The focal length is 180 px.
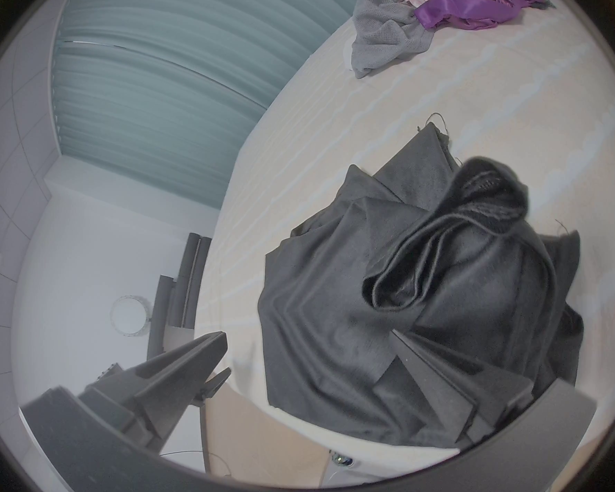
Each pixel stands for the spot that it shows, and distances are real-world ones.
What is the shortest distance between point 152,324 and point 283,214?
2296 millimetres

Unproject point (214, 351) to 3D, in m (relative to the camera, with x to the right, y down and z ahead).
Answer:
(-0.045, 0.051, 0.074)

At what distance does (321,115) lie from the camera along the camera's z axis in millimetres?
330

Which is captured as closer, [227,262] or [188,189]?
[227,262]

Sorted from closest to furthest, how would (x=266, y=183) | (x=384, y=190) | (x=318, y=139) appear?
(x=384, y=190)
(x=318, y=139)
(x=266, y=183)

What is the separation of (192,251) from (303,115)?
2260mm

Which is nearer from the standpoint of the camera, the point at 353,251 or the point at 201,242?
the point at 353,251

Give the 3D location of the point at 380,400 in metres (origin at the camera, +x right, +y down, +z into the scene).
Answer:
(0.051, 0.105, 0.094)

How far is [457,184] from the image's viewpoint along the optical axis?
9.3 cm

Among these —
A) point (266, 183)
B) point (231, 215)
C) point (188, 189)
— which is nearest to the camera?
point (266, 183)

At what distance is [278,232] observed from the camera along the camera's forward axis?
31.6 cm

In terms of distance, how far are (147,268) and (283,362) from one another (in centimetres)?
249.1

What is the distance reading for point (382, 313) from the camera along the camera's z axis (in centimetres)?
12.1

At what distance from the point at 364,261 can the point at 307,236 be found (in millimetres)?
83

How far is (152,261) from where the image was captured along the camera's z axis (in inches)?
70.77

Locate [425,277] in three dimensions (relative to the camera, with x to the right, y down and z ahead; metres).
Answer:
(0.076, 0.020, 0.102)

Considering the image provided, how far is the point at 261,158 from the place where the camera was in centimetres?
59.8

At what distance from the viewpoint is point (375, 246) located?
0.447ft

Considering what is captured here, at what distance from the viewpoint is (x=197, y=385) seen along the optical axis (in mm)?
57

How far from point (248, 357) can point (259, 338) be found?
5.5 centimetres

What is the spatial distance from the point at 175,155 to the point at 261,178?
1.854m

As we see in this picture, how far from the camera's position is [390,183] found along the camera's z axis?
14.7cm

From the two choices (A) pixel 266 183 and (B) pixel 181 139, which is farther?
(B) pixel 181 139
